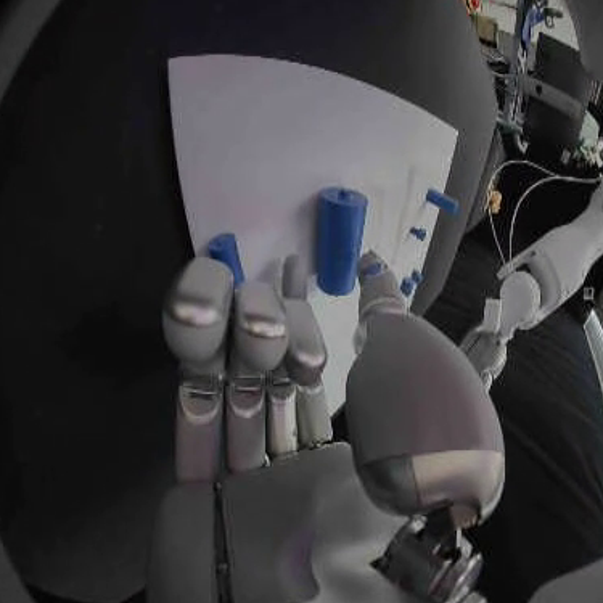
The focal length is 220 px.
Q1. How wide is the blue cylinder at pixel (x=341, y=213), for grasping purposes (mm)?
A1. 29 millimeters

